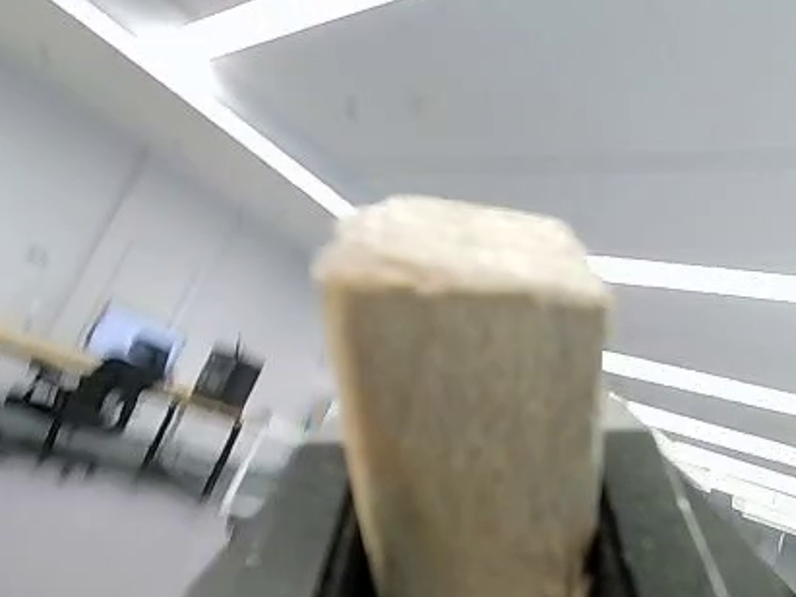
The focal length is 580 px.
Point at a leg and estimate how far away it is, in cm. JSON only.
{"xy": [463, 334], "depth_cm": 5.5}
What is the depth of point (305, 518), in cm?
6.2
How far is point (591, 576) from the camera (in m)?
0.064
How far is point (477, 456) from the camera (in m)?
0.059
